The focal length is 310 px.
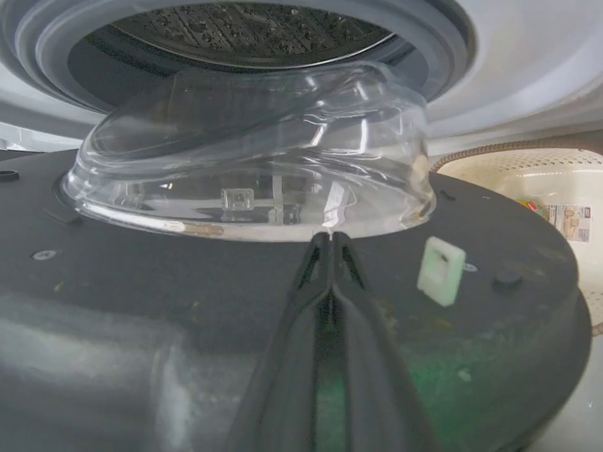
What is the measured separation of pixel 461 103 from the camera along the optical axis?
9.90 inches

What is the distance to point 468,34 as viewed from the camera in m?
0.148

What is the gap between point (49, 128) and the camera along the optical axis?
0.312 metres

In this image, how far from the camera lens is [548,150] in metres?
0.354

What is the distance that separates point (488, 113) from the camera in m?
0.266

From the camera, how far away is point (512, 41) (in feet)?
0.486

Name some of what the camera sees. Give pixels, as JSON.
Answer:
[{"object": "glass bowl", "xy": [248, 156]}]

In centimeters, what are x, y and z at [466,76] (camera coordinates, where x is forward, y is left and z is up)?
(19.8, -11.1, 10.1)

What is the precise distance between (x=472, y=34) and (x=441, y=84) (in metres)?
0.063

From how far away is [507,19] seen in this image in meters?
0.129

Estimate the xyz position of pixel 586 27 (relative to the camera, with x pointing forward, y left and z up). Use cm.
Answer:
(12.7, -13.2, 9.3)

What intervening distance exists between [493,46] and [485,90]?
2.81 inches

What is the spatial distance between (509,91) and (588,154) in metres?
0.203

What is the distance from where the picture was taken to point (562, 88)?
7.61 inches
